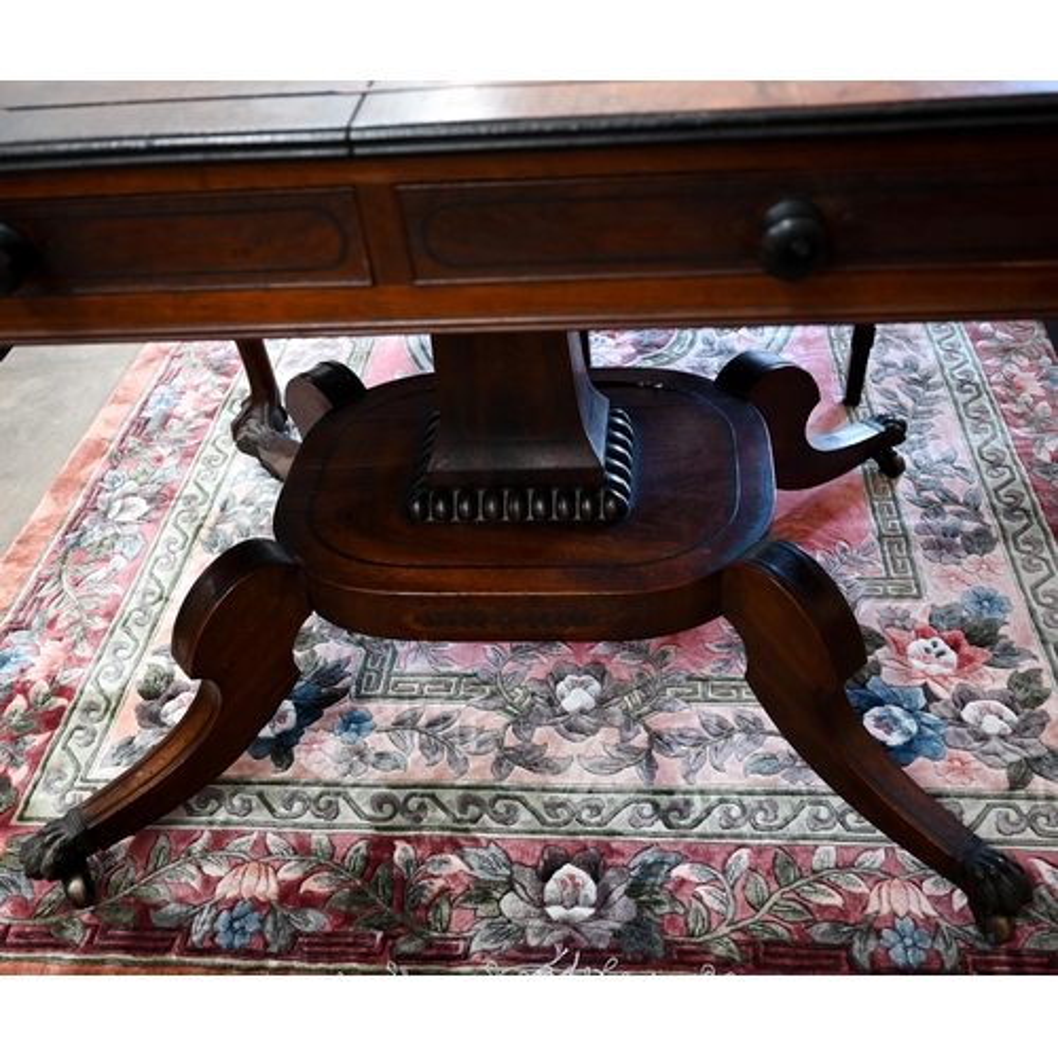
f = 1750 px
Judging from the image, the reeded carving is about 0.20 m long.
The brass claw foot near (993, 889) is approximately 0.05 m in width.
